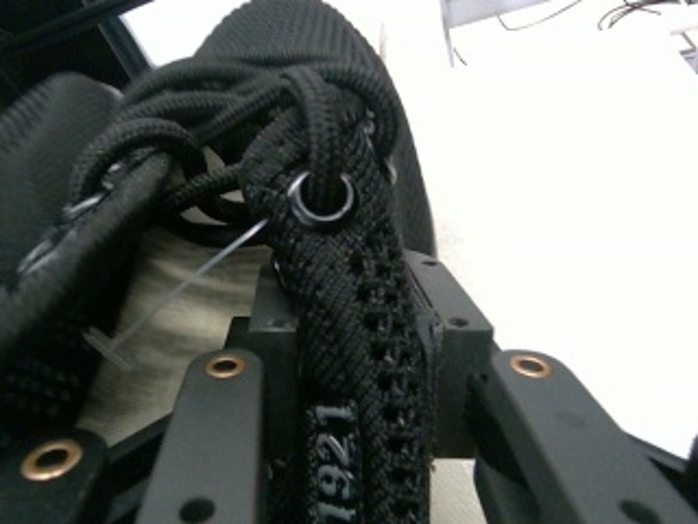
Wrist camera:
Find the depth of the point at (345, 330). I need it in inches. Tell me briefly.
The depth of the point at (345, 330) is 3.1 inches.

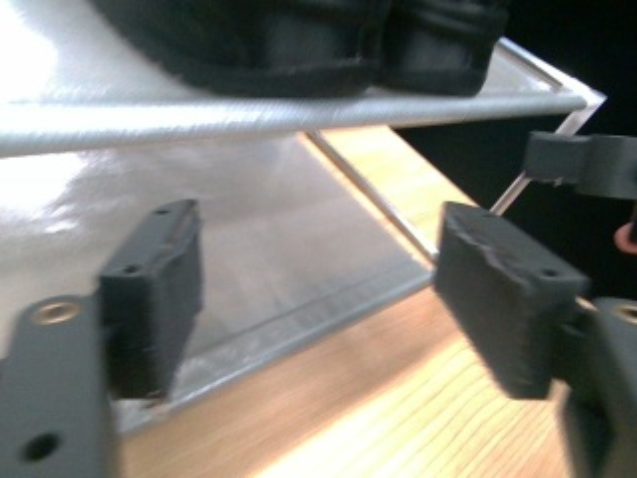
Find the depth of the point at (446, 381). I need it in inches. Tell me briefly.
The depth of the point at (446, 381) is 13.5 inches.

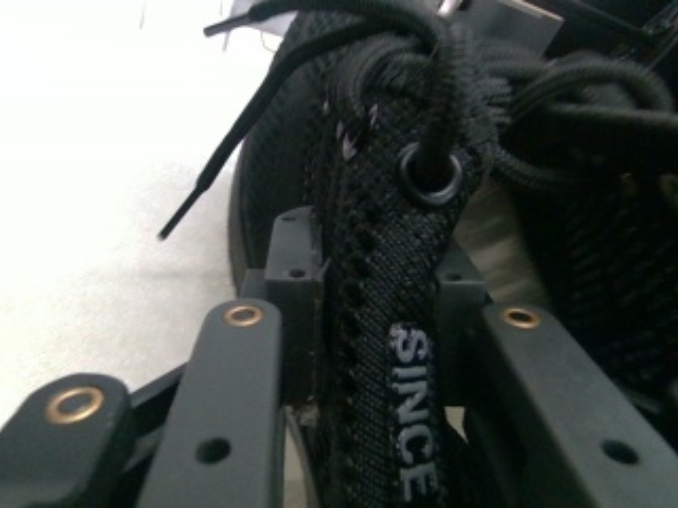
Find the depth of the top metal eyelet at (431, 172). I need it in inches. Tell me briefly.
The depth of the top metal eyelet at (431, 172) is 3.2 inches.

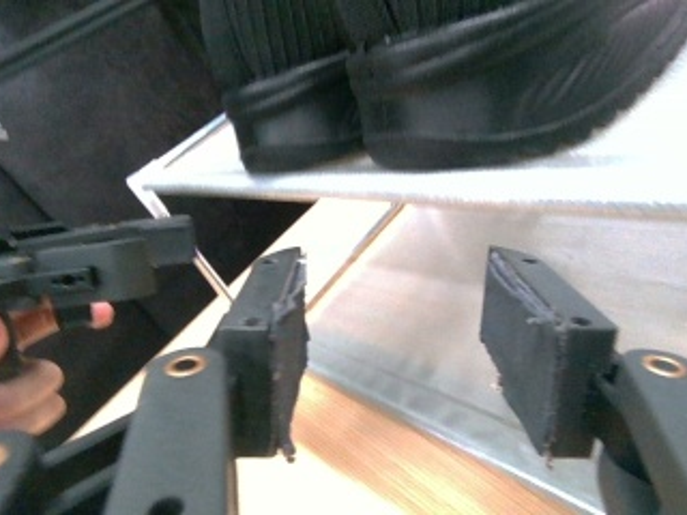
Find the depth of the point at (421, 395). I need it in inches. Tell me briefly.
The depth of the point at (421, 395) is 12.8 inches.

